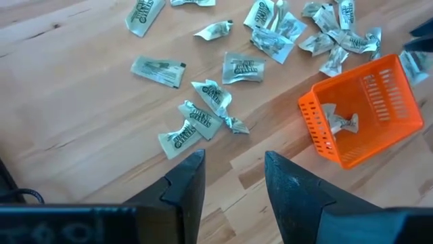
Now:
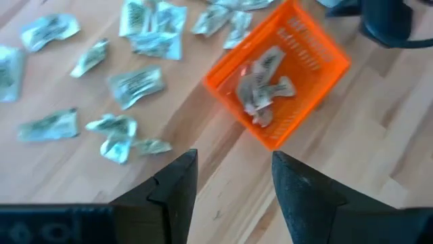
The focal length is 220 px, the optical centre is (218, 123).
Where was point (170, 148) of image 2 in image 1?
[249, 132]
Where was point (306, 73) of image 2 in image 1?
[373, 120]
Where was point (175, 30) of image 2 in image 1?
[290, 39]
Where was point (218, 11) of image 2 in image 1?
[324, 40]
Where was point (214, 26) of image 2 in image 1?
[318, 49]
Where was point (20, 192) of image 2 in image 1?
[111, 114]
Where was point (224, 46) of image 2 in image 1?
[320, 69]
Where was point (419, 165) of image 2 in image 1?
out of view
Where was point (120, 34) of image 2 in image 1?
[244, 22]
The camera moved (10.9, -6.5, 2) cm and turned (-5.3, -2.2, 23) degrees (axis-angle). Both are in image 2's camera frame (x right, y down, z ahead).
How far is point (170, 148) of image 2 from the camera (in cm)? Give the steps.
Same point in image 1: (249, 132)
Lens distortion: small
Corrected for the turn = (249, 132) rotated by (5.3, 2.2, -23) degrees = (255, 98)
Disparity in x = 255 − 170 = 85 px
Pixels from centre = 255 − 218 = 37 px
Depth = (focal length × move right − pixels from centre × move ahead) ÷ disparity = (220 × 10.9 − 37 × 2) ÷ 85 = (2398 − 74) ÷ 85 = 2324 ÷ 85 = 27.3 cm
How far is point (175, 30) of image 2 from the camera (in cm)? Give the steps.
Same point in image 1: (290, 39)
Lens distortion: small
Corrected for the turn = (290, 39) rotated by (5.3, 2.2, -23) degrees = (258, -11)
Disparity in x = 258 − 175 = 83 px
Pixels from centre = 258 − 218 = 40 px
Depth = (focal length × move right − pixels from centre × move ahead) ÷ disparity = (220 × 10.9 − 40 × 2) ÷ 83 = (2398 − 80) ÷ 83 = 2318 ÷ 83 = 27.9 cm
